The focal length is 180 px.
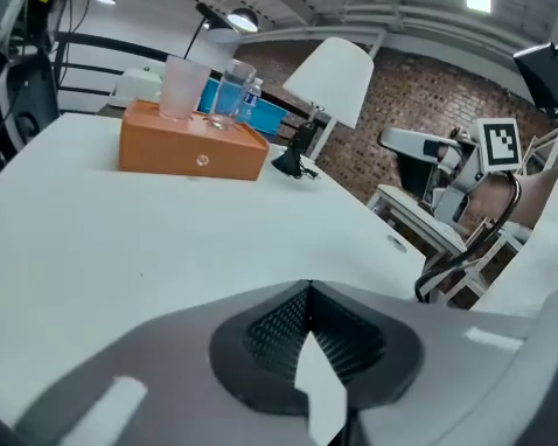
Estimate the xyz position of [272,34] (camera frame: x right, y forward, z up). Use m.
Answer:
(-0.355, 2.837, 4.449)

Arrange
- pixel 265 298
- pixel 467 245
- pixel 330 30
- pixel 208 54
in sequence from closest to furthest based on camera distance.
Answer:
pixel 265 298, pixel 467 245, pixel 330 30, pixel 208 54

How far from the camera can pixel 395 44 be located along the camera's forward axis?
1248mm

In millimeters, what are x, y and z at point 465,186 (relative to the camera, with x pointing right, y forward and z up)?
(217, 137, 35)

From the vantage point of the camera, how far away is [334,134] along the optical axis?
218.7 centimetres

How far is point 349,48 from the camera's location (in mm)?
248

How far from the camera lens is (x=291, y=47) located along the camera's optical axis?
263.2 cm

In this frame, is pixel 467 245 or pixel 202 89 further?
pixel 467 245

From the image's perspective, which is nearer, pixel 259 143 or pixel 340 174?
pixel 259 143

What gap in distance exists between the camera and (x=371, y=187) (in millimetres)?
1891

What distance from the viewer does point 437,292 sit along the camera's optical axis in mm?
1327

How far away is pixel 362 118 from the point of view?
1.85 meters

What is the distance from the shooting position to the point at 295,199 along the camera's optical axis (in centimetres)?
37.6

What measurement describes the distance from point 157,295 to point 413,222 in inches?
55.17

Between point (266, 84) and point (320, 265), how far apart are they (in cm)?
433.9

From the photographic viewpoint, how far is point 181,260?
0.17 metres

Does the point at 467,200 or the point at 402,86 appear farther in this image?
the point at 402,86

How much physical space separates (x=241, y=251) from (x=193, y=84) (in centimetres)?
26.8

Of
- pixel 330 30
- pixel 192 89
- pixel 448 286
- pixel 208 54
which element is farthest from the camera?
pixel 208 54

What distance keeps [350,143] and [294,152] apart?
1987mm

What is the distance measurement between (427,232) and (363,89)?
1.14 m

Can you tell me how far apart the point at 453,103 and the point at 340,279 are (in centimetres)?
229.8

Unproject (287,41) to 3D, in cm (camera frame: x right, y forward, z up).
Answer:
(3.0, 268.1, 395.1)
